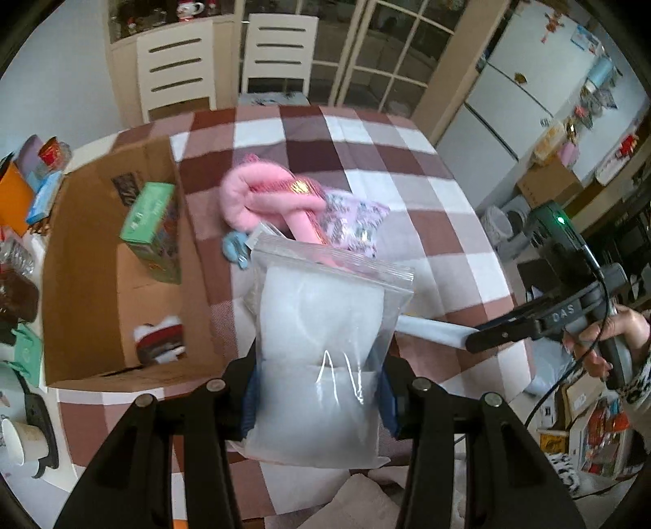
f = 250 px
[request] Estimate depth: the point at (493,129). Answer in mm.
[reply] Roughly 1001 mm
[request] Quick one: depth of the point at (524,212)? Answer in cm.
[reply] Roughly 115.4 cm
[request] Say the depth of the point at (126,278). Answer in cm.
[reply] Roughly 27.6 cm
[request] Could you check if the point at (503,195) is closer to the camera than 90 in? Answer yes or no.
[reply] Yes
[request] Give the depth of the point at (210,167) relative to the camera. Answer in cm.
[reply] Roughly 38.9 cm
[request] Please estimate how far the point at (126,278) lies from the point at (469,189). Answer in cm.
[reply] Roughly 168.6 cm
